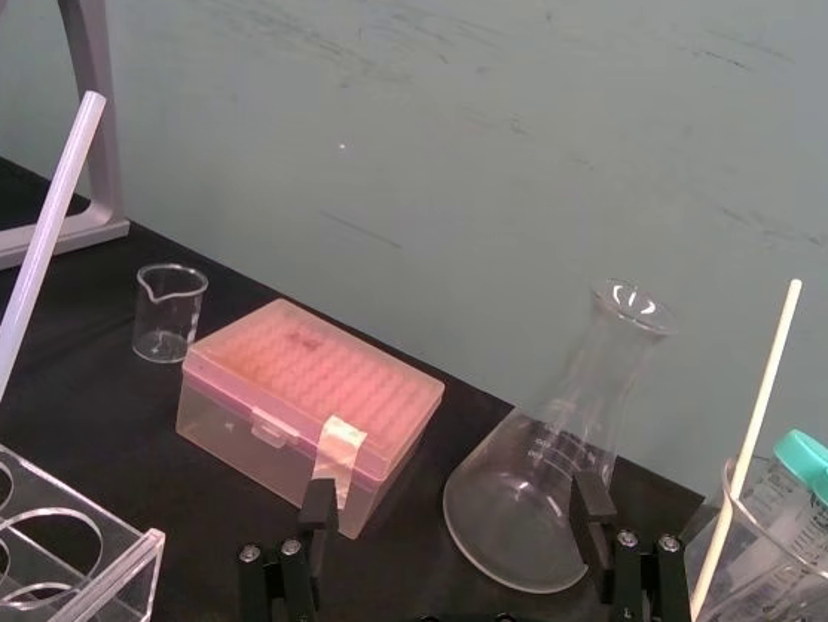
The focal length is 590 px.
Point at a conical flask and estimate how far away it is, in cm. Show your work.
Position in the image: (556, 479)
Edges: (497, 582), (601, 285)
Size in the image = sqrt((601 - 497)^2 + (582 - 285)^2) = 315 px
Physical size: about 15.4 cm
Depth = focal length * physical size / size in the image = 590 * 15.4 / 315 = 28.8 cm
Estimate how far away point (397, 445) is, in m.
0.28
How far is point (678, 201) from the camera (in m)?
0.59
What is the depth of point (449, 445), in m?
0.37
